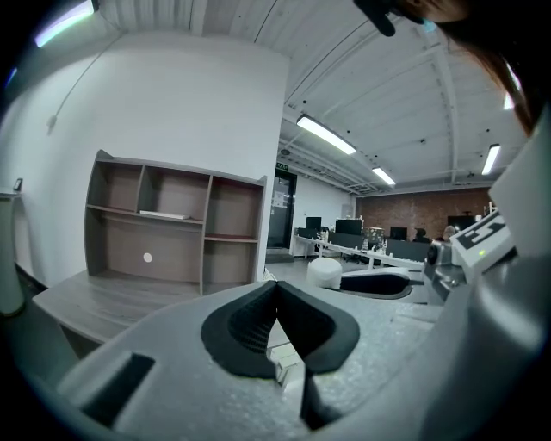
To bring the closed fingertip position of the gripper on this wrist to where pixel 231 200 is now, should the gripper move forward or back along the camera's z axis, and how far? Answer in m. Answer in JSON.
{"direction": "forward", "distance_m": 0.568}

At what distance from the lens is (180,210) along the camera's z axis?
1.866 feet

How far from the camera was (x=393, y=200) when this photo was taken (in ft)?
12.741

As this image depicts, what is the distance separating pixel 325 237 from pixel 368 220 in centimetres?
315.5

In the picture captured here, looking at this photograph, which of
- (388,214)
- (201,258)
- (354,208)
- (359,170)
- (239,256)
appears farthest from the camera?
(354,208)

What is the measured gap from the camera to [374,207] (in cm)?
454.5

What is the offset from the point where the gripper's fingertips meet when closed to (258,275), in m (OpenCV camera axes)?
(-0.122, 0.302, 0.654)

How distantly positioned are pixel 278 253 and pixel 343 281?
3945 millimetres

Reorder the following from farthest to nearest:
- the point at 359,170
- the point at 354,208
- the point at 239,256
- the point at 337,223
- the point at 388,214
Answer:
the point at 354,208, the point at 388,214, the point at 359,170, the point at 337,223, the point at 239,256

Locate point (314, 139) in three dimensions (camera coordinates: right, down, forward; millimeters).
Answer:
(803, -1696, 2462)

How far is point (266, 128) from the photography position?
2.491 ft

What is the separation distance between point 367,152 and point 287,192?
8.297ft

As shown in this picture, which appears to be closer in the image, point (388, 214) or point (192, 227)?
point (192, 227)

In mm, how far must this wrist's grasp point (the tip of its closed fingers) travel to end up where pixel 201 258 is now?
540

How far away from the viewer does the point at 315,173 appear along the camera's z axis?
13.121 ft

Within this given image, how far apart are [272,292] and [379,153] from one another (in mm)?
3728

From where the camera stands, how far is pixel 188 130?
1.810 ft

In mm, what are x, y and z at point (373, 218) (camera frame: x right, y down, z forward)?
(3884, 2, 4542)

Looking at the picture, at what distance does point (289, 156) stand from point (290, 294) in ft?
12.267

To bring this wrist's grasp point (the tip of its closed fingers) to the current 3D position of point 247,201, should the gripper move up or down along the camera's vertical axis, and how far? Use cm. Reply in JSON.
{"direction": "up", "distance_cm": 14.6}

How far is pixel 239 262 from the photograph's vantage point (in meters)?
0.706

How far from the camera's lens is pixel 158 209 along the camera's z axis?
518mm

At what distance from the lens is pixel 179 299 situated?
424 mm

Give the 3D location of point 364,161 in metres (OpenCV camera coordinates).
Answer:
(2.209, -1.437, 2.757)

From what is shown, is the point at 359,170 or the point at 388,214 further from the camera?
the point at 388,214

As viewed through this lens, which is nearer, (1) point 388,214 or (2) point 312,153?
(2) point 312,153

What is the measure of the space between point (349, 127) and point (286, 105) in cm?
120.7
